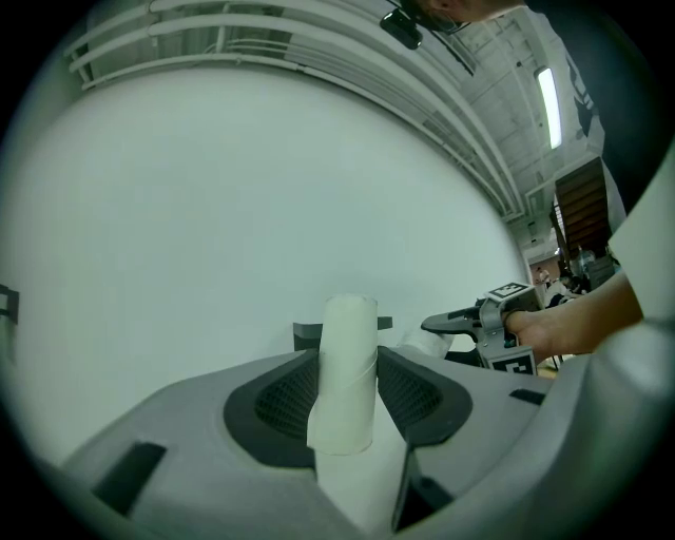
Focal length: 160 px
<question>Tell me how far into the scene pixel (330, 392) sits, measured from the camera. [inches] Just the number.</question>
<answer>4.0</answer>
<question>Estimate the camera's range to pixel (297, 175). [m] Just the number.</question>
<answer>0.395</answer>
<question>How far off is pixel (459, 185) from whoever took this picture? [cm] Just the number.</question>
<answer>114.8</answer>
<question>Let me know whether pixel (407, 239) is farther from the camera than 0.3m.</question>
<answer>yep</answer>
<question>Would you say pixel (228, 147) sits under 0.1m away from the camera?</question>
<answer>nope</answer>
